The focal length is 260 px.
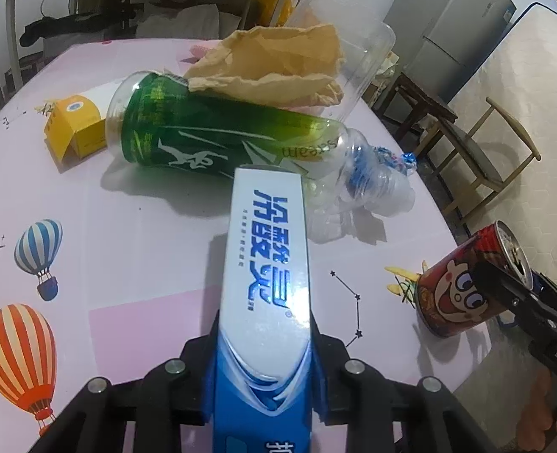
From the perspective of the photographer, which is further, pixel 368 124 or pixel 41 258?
pixel 368 124

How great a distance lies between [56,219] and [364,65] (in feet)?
0.94

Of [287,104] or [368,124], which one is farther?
[368,124]

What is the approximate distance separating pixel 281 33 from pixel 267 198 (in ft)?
0.45

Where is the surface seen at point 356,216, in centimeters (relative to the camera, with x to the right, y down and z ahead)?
(6.8, -1.0, 22.2)

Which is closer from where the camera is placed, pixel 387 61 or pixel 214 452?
pixel 214 452

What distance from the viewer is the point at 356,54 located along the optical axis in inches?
8.10

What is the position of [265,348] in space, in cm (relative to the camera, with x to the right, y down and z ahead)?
(-0.4, 4.1, 8.1)

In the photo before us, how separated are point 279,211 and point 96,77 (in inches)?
13.16

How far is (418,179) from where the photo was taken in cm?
32.3

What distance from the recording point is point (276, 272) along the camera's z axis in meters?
0.10

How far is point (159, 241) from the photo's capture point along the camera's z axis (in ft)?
0.48

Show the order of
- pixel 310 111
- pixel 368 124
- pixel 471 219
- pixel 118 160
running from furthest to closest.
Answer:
pixel 471 219 → pixel 368 124 → pixel 310 111 → pixel 118 160

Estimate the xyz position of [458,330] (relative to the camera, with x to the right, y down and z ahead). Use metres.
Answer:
(0.145, 0.076, 0.158)

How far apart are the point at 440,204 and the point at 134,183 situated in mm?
1540

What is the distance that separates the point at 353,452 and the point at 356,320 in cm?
12.6

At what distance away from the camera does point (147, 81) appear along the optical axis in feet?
0.42

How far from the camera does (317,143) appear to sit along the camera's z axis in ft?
0.50

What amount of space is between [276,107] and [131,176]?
114mm

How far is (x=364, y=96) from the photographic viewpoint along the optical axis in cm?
135.9

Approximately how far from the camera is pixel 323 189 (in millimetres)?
166

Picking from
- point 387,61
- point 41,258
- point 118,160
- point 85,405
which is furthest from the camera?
point 387,61

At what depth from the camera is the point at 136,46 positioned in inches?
12.95
